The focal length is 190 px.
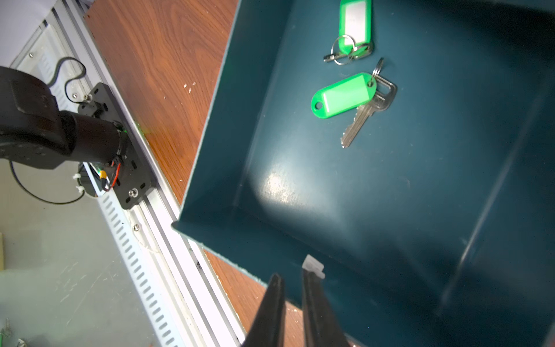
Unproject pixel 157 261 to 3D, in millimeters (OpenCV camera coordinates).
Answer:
(-188, 125, 295)

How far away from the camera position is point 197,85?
277 mm

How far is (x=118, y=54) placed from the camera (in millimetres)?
324

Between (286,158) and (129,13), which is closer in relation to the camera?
(286,158)

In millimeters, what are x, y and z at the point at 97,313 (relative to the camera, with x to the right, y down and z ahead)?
(-307, 217, 324)

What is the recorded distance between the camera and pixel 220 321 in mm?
264

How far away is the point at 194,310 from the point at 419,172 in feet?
1.063

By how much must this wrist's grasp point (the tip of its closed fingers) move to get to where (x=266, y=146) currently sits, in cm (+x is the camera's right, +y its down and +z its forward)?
(-1.7, -7.9, 12.5)

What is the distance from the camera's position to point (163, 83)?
29.4 cm

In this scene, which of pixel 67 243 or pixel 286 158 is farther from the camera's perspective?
pixel 67 243

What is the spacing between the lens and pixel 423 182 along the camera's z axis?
0.576 ft

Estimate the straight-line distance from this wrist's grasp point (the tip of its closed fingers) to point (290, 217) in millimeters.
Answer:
116

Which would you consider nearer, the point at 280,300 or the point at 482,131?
the point at 280,300

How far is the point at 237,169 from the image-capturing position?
219 mm

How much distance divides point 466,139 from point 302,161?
0.143 metres

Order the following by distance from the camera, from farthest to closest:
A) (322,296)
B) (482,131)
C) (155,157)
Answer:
(155,157), (482,131), (322,296)

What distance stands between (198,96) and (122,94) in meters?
0.149

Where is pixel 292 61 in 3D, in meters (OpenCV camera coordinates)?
(0.013, -0.112, 0.207)

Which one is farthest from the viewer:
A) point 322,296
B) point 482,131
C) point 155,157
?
point 155,157

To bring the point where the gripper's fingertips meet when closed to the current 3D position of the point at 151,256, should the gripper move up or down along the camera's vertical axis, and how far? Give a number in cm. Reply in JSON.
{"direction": "down", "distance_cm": 6.8}

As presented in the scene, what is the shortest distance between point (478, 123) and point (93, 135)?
43.9 centimetres

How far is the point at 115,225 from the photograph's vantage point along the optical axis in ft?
1.060

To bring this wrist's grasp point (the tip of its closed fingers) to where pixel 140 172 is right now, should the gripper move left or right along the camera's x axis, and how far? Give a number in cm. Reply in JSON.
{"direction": "left", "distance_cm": 21.1}

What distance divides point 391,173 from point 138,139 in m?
0.353

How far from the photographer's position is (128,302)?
0.312m

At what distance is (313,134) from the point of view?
20.0 cm

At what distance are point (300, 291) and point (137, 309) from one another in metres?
0.314
